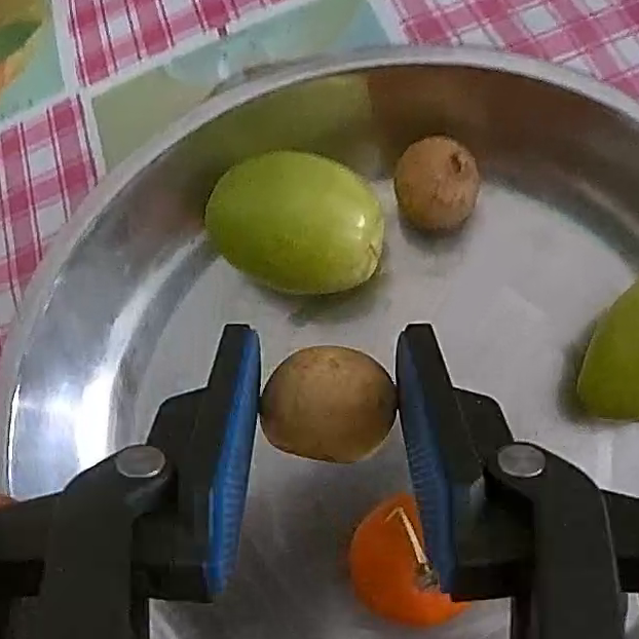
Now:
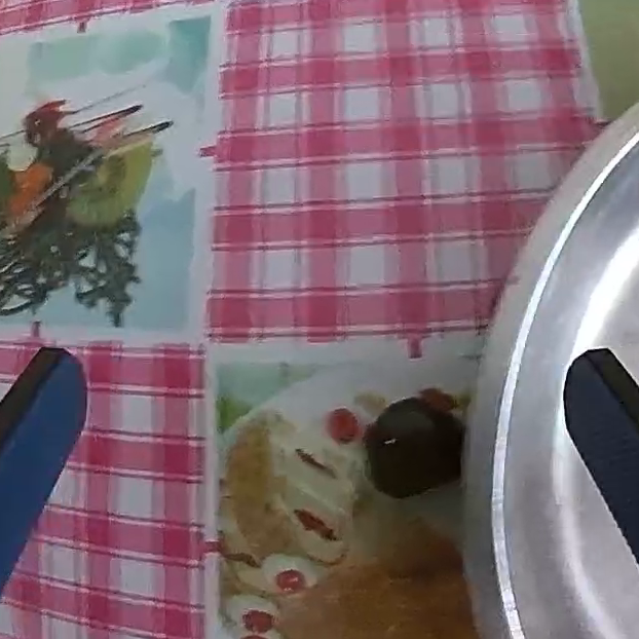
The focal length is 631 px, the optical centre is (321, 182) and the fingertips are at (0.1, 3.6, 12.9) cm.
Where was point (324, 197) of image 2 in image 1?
out of view
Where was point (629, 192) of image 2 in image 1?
[102, 287]
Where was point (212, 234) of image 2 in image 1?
out of view
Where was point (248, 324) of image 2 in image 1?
out of view
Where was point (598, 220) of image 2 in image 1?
[71, 321]
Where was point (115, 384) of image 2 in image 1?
out of view
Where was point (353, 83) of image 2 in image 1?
out of view
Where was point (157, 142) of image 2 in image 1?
out of view
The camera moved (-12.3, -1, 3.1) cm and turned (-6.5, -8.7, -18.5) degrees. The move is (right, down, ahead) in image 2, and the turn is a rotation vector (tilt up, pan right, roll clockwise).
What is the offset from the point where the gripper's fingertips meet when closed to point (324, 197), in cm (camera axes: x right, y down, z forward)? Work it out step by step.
Match in image 1: out of view, so can't triangulate
Depth by eye ≈ 18.8 cm
Right of the camera = (x − centre x) × depth ÷ focal length = (324 − 321) × 18.8 ÷ 631 = 0.1 cm
Down from the camera = (y − centre y) × depth ÷ focal length = (197 − 182) × 18.8 ÷ 631 = 0.4 cm
Offset = (right, down, depth) − fingertips = (0.1, 0.4, 18.8) − (0.1, 3.6, 12.9) = (0.0, -3.2, 5.9) cm
Would closing now pinch that exact spot? no
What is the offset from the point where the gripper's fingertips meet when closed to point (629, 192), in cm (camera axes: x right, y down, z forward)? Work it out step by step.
Match in image 1: (102, 287)
Lens distortion: too large to triangulate
Depth by eye ≈ 15.5 cm
Right of the camera ≈ 8.3 cm
Down from the camera ≈ 0.3 cm
Offset = (right, down, depth) − fingertips = (8.3, 0.3, 15.5) − (0.1, 3.6, 12.9) = (8.2, -3.3, 2.6) cm
Would closing now pinch that exact spot? no
